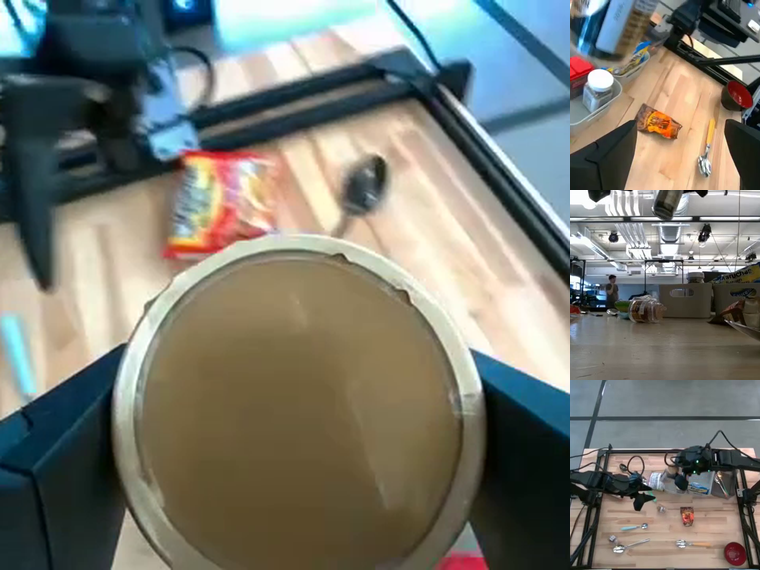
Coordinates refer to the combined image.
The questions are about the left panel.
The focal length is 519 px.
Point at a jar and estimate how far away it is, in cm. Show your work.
Position in the image: (300, 415)
Opposite edges: (113, 401), (483, 401)
Apparent span = 483 − 113 = 370 px
Actual span ≈ 5.8 cm
Distance = focal length × actual span / apparent span = 519 × 5.8 / 370 = 8.1 cm
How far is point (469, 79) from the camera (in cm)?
63.3
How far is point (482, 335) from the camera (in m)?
0.462
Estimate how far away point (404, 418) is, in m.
0.079
